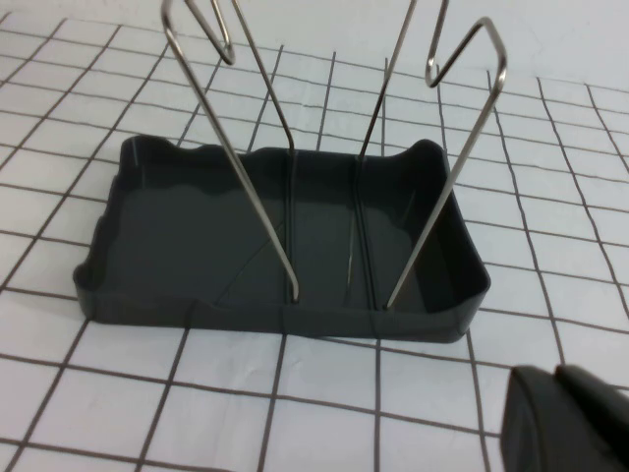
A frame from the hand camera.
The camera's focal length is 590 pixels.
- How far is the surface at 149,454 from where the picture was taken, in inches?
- 11.0 inches
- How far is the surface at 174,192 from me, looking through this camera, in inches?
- 16.1 inches
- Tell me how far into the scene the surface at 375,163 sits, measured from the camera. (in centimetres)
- 43.0 centimetres
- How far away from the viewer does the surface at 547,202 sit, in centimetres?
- 46.5 centimetres
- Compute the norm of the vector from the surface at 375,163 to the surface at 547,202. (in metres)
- 0.143 metres
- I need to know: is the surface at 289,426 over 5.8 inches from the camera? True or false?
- true
